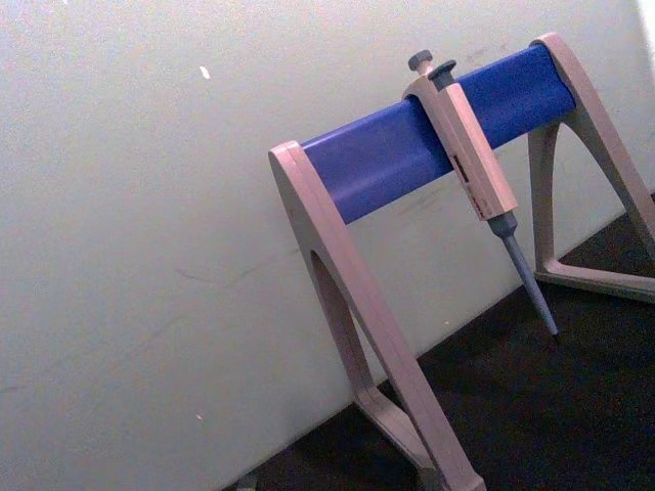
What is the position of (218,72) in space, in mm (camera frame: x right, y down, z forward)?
(-105, -159, 380)

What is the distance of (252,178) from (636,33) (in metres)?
0.57

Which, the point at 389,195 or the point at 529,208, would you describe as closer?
the point at 389,195

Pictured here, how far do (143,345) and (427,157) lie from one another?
319 mm

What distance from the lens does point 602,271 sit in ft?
1.42

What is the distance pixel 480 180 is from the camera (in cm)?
27.2

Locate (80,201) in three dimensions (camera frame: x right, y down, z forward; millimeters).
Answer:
(-223, -34, 359)

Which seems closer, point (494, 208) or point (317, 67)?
point (494, 208)

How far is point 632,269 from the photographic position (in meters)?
0.44

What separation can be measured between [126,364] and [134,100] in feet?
0.82

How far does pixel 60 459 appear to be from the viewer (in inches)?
15.16

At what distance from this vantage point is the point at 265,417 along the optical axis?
1.455ft

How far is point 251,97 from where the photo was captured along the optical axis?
39.4cm

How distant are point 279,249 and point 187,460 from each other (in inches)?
9.64

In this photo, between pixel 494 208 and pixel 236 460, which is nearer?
pixel 494 208

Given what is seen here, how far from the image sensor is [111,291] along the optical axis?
379 millimetres

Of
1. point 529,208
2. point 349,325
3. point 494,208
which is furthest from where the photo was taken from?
point 529,208

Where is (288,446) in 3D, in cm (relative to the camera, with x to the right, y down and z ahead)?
(-4.6, 23.1, 44.7)

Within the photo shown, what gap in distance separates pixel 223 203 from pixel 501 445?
328mm

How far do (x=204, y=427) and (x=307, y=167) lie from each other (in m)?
0.31

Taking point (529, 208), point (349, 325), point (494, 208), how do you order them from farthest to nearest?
point (529, 208), point (349, 325), point (494, 208)

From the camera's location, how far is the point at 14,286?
1.161 ft

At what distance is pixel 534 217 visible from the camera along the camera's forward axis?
0.45 metres
